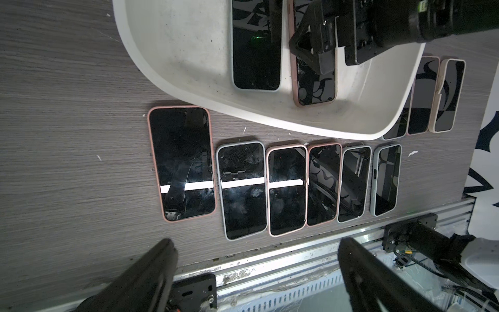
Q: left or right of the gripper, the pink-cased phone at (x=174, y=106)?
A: left
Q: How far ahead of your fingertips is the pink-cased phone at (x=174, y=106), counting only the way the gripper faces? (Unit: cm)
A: about 15.8 centimetres
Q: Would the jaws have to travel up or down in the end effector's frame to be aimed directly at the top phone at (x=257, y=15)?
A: up
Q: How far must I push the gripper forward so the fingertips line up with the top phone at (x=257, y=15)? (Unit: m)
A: about 0.218 metres
